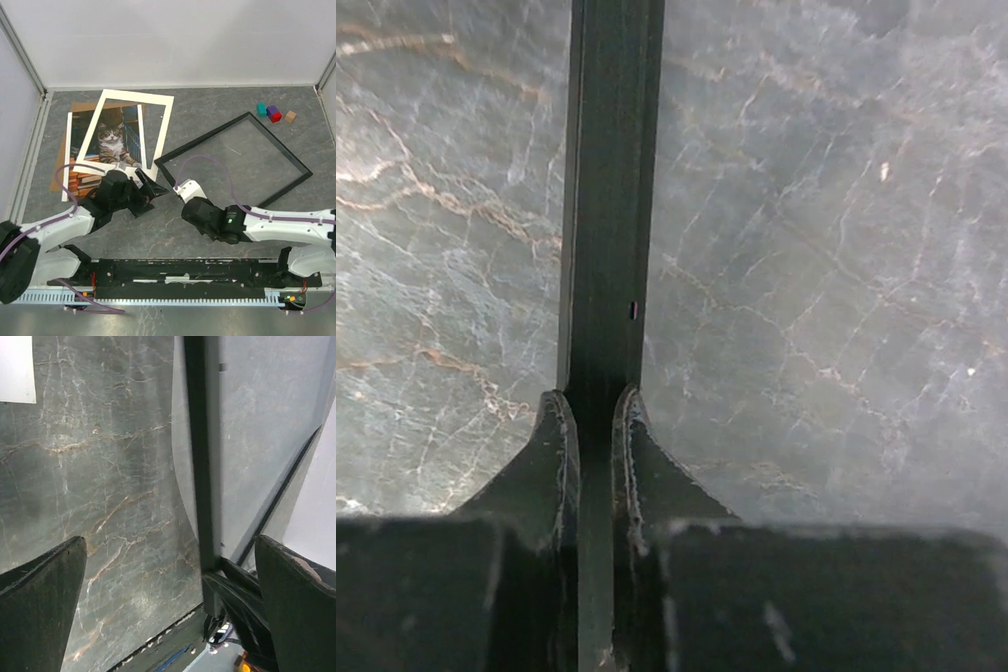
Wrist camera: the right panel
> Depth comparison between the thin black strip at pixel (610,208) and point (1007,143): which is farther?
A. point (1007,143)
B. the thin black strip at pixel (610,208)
A
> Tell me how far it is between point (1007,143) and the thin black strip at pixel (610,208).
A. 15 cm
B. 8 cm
A
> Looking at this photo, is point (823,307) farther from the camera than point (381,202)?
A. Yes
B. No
A
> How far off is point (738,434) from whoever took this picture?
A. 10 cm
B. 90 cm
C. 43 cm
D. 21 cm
D
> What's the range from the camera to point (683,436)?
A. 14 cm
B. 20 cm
B
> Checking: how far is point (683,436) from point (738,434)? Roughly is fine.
2 cm
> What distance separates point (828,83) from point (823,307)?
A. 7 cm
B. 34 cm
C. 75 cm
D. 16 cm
A
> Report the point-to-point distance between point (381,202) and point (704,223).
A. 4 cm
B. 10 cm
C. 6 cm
B
